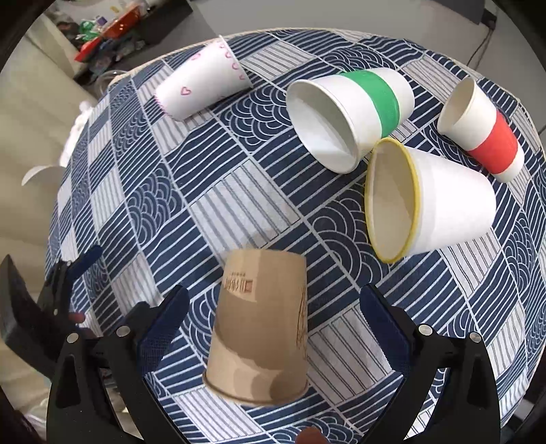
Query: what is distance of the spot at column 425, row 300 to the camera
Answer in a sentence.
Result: I'd estimate 12.6 centimeters.
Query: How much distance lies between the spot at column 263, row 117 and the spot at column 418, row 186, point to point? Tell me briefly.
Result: Around 15.8 centimeters, point to point.
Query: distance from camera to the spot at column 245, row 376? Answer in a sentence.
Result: Its depth is about 8.5 centimeters.
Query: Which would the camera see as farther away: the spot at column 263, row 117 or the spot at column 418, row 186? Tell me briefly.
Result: The spot at column 263, row 117.
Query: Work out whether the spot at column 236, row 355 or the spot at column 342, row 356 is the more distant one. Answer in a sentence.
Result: I think the spot at column 342, row 356.
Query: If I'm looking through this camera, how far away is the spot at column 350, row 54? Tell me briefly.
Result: Roughly 18.2 centimeters.
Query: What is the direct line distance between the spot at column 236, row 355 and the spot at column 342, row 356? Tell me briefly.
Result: Just about 9.1 centimeters.
